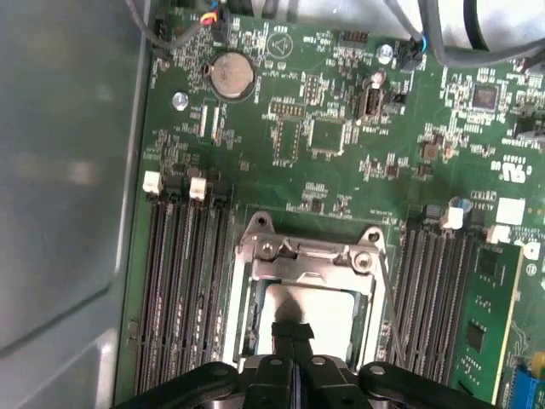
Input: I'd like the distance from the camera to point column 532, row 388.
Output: 16.4 centimetres
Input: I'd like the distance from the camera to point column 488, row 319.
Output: 14.9 centimetres
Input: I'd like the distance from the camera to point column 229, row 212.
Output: 16.7 centimetres
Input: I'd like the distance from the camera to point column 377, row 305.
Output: 16.9 centimetres
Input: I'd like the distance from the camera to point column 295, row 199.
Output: 16.8 centimetres
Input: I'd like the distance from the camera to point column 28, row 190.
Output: 9.7 centimetres
